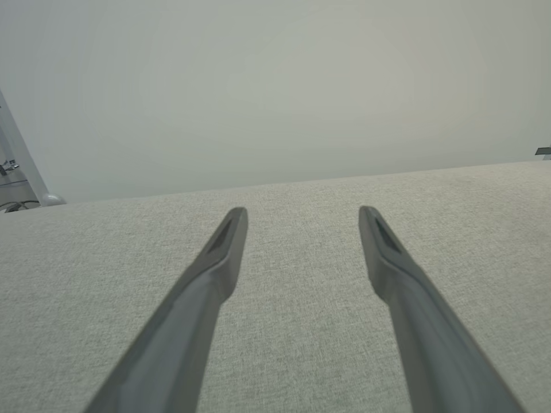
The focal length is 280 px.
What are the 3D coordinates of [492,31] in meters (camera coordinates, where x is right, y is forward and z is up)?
(0.410, 0.477, 0.332)

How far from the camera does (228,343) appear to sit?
0.598 feet

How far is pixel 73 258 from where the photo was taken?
0.829 feet

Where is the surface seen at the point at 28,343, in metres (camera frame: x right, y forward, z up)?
(-0.161, 0.186, -0.090)

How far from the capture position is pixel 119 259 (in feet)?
0.82

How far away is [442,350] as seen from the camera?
0.185ft

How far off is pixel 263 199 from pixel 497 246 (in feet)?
0.80

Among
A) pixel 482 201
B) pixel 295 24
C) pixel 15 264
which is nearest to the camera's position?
pixel 15 264

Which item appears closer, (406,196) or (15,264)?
(15,264)

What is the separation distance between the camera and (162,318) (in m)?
0.06

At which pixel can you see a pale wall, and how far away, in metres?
(291, 86), 0.504 metres

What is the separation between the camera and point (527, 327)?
18.0 centimetres

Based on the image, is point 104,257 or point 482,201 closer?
point 104,257

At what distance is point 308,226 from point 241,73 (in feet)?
1.11

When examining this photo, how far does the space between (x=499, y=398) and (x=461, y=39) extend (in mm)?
636

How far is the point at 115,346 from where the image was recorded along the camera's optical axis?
0.601 feet

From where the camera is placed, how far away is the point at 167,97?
49.8 cm

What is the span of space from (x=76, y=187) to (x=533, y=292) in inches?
28.70
